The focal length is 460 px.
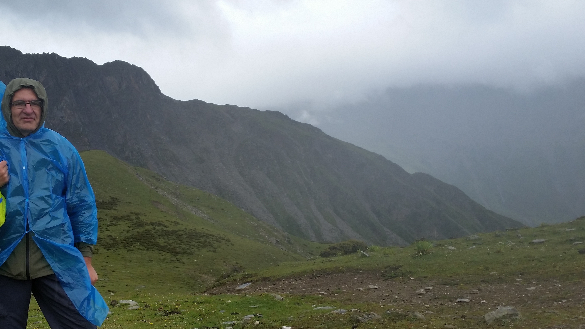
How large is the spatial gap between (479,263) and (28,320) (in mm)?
22730

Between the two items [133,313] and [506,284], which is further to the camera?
[506,284]

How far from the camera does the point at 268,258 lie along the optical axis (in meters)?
67.7

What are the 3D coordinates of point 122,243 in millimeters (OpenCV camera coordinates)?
(-22386, 10453, 57468)

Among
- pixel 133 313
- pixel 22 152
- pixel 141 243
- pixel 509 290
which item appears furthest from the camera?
pixel 141 243

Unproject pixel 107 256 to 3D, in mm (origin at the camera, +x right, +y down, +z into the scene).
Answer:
(-22146, 11001, 52138)

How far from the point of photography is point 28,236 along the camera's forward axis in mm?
5619

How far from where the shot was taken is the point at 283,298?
2117 centimetres

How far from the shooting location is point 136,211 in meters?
71.9

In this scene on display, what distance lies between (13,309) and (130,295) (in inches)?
847

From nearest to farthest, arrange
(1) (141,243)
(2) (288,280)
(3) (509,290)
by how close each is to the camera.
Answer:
(3) (509,290)
(2) (288,280)
(1) (141,243)

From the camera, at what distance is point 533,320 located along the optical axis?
47.6 feet

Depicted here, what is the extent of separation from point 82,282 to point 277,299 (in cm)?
1531

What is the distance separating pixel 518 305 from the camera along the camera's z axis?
18.2m

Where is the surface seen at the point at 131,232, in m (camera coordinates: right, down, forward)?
(-23.01, 9.68, 62.34)

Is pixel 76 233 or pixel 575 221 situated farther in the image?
pixel 575 221

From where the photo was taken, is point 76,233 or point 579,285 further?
point 579,285

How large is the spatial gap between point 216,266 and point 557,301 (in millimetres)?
43911

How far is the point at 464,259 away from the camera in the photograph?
91.7ft

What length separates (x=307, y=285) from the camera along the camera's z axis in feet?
92.3

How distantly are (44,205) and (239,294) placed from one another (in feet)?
65.1

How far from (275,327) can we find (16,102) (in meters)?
11.5

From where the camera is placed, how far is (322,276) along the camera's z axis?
99.0ft
